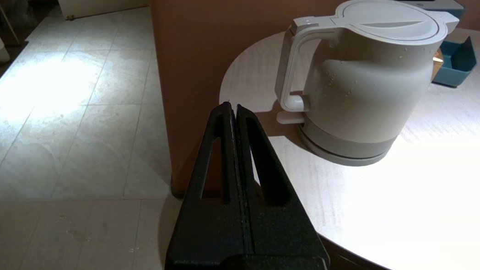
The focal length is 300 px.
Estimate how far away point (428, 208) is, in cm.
37.6
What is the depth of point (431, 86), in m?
0.560
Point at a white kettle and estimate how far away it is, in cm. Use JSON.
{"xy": [383, 35], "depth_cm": 31.6}
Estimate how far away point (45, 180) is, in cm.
128.8
